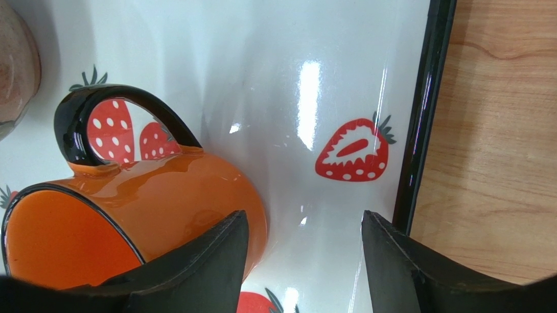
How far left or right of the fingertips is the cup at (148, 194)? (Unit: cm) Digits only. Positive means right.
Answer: -5.5
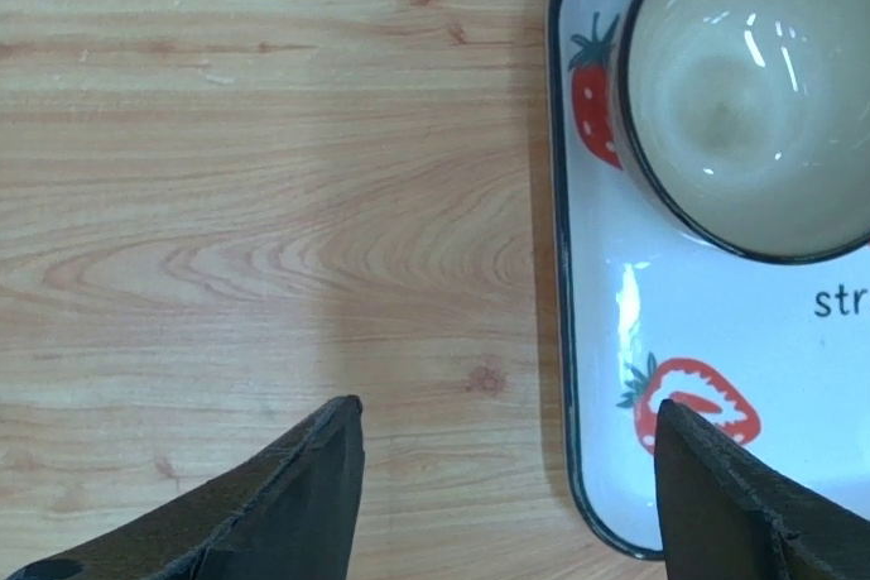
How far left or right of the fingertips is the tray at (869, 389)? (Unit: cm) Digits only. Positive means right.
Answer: +16.5
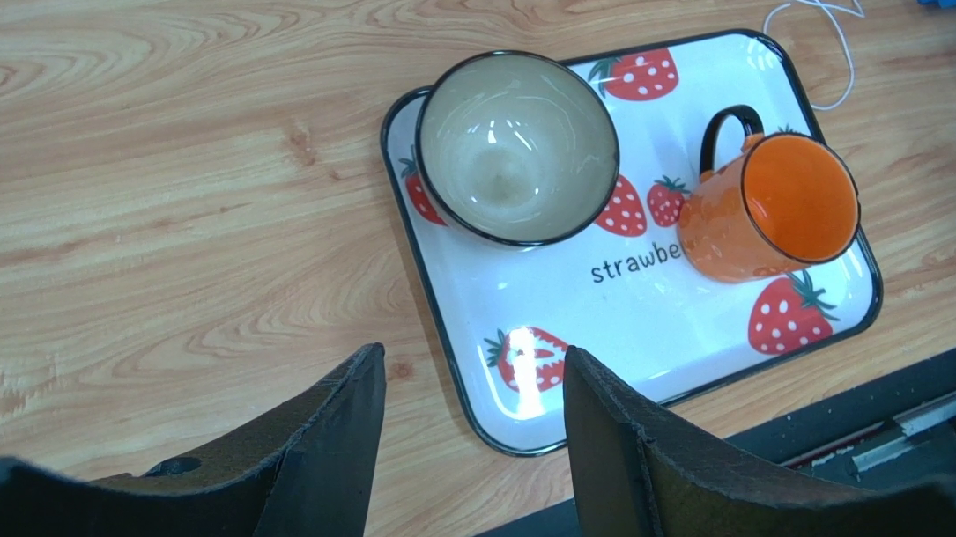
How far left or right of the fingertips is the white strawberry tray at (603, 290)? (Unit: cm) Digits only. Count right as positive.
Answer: +9.2
